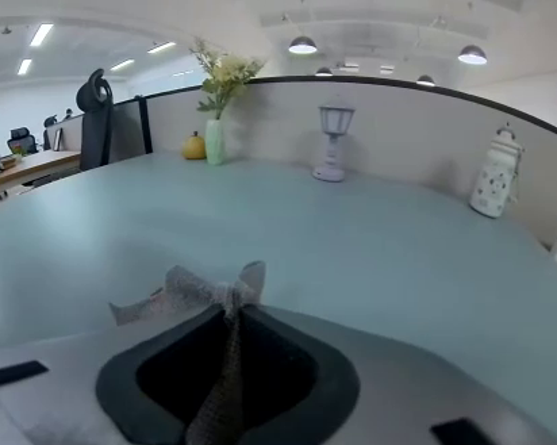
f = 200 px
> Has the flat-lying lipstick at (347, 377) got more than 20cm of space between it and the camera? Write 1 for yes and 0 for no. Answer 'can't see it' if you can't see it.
can't see it
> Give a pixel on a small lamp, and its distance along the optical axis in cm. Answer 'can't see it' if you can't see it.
(331, 142), 44.1cm
